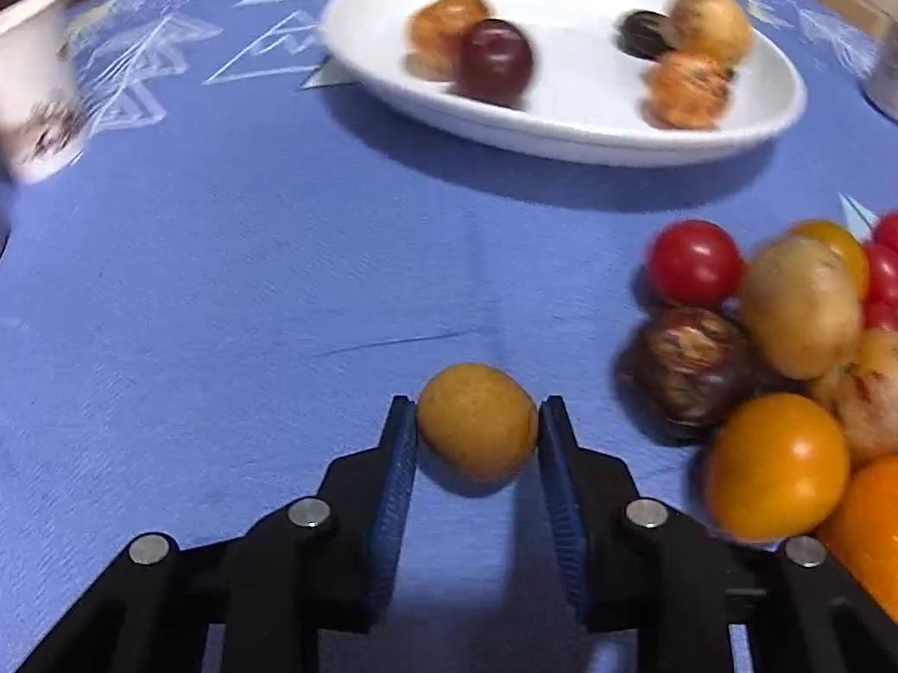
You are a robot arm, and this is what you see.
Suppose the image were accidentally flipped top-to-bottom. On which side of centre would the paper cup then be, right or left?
left
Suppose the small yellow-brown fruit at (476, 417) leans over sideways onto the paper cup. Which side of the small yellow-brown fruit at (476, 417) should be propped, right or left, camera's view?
left
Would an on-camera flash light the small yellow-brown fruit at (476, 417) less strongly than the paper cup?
no
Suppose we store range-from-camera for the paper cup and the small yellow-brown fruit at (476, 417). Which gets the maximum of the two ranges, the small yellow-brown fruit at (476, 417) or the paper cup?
the paper cup
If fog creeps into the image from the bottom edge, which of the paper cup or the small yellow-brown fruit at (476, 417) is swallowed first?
the small yellow-brown fruit
